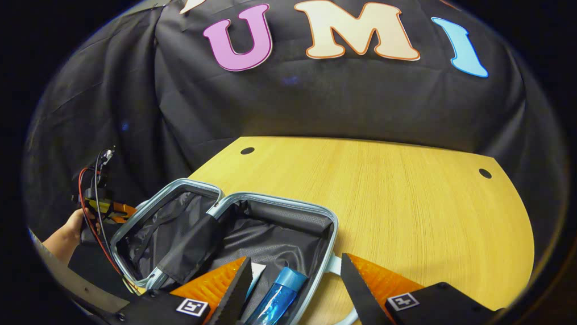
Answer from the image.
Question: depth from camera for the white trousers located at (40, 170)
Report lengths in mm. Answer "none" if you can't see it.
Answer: none

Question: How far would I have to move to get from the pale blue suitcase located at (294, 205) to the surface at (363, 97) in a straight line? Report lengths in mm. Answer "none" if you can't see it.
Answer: 451

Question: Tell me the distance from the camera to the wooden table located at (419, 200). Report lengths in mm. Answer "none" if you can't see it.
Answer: 330

